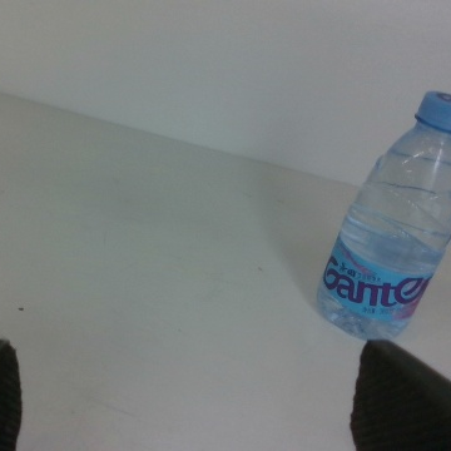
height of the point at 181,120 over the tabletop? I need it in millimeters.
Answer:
22
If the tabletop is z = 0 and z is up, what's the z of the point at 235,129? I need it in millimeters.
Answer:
27
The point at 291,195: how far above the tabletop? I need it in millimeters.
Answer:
0
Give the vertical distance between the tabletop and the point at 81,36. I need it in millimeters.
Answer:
88
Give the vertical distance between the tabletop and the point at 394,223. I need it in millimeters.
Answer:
93
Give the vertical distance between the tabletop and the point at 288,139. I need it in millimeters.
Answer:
32
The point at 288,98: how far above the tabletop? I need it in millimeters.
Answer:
76
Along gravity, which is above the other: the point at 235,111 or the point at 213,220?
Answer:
point at 235,111
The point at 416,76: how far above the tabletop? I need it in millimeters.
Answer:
127
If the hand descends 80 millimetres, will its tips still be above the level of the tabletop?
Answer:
yep
